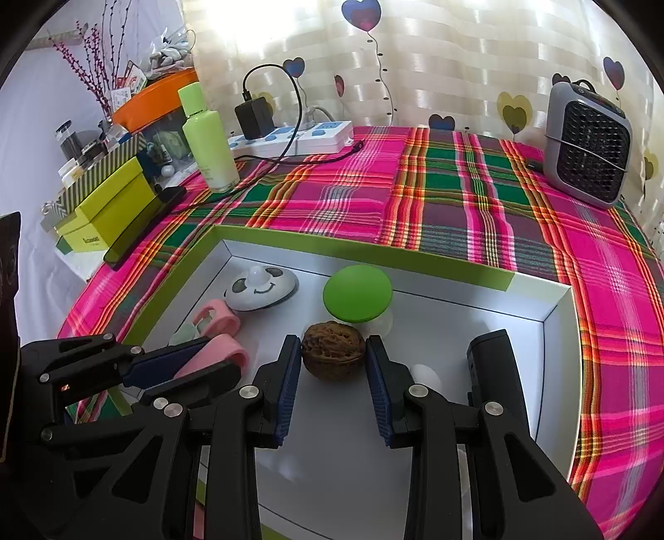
What depth would a depth sensor at the camera report for the spot at [211, 366]? Roughly is fine. Don't use digits.
Eleven centimetres.
What depth would a depth sensor at the camera report for the spot at [158, 217]? Roughly is fine. Don't use digits.
Twenty-nine centimetres.
What depth would a depth sensor at the camera report for the spot at [484, 269]? Roughly is fine. Don't use digits.
Eleven centimetres.
What depth would a depth sensor at the camera report for the spot at [310, 288]? Roughly is fine. Don't use digits.
Sixteen centimetres.
What depth would a depth sensor at the camera report for the spot at [230, 310]? Roughly is fine. Don't use digits.
Fifteen centimetres.
What depth would a depth sensor at the camera report for the spot at [157, 158]? Roughly is fine. Don't use digits.
Forty-three centimetres.
